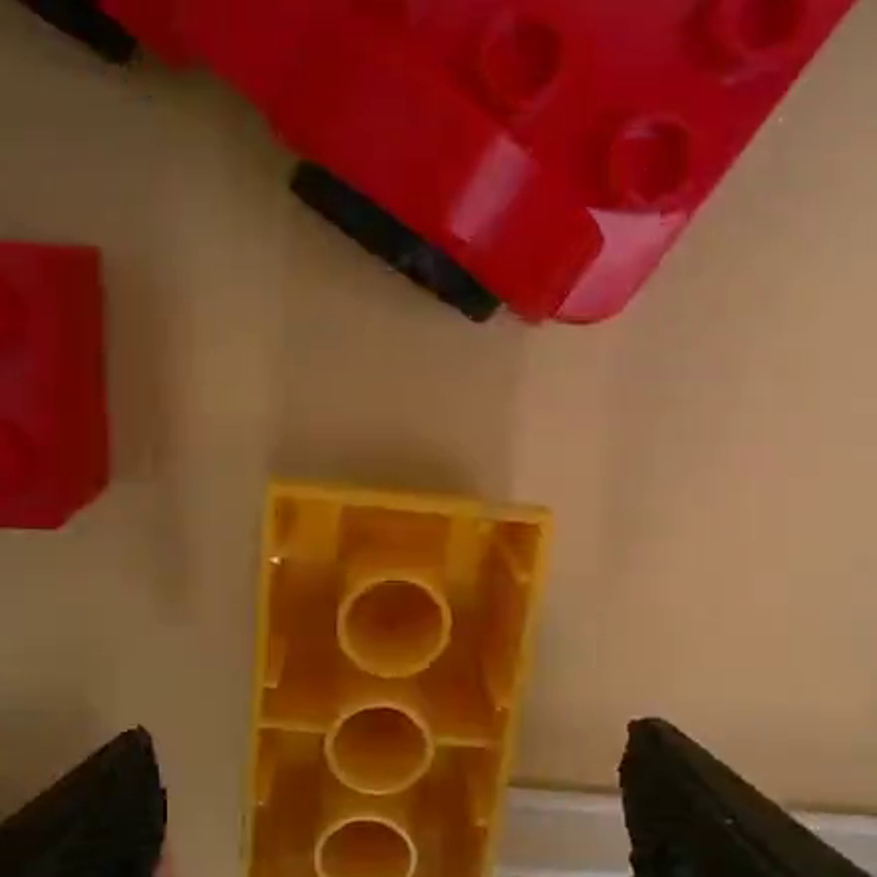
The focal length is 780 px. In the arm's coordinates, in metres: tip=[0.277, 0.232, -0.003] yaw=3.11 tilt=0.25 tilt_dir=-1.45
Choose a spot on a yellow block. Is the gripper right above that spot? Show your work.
Yellow block: pixel (378, 746)
Where the gripper would land: (395, 761)
Gap right in the picture ≈ -0.002 m
Gap up in the picture ≈ 0.000 m
Picture right, in the arm's axes = (cos(yaw), sin(yaw)) = (cos(3.11), sin(3.11)) = (-1.000, 0.032)
Picture up, in the arm's axes = (-sin(yaw), cos(yaw)) = (-0.032, -1.000)
Move = gap right · picture right + gap up · picture up = -0.002 · (-1.000, 0.032) + 0.000 · (-0.032, -1.000) = (0.002, 0.000) m
Goal = tip + move = (0.277, 0.232) + (0.002, 0.000) = (0.279, 0.232) m
Distance to move = √(0.002² + 0.000²) = 0.002 m
Lined up (within 0.02 m)? 0.002 < 0.02, so yes
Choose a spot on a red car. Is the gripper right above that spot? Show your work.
Red car: pixel (533, 150)
Where the gripper would land: (395, 761)
Gap right in the picture ≈ 0.014 m
Gap up in the picture ≈ 0.069 m
Picture right, in the arm's axes = (cos(yaw), sin(yaw)) = (cos(3.11), sin(3.11)) = (-1.000, 0.032)
Picture up, in the arm's axes = (-sin(yaw), cos(yaw)) = (-0.032, -1.000)
Move = gap right · picture right + gap up · picture up = 0.014 · (-1.000, 0.032) + 0.069 · (-0.032, -1.000) = (-0.016, -0.069) m
Goal = tip + move = (0.277, 0.232) + (-0.016, -0.069) = (0.261, 0.163) m
Distance to move = √((-0.016)² + (-0.069)²) = 0.071 m
Lined up (within 0.02 m)? 0.071 ≥ 0.02, so no
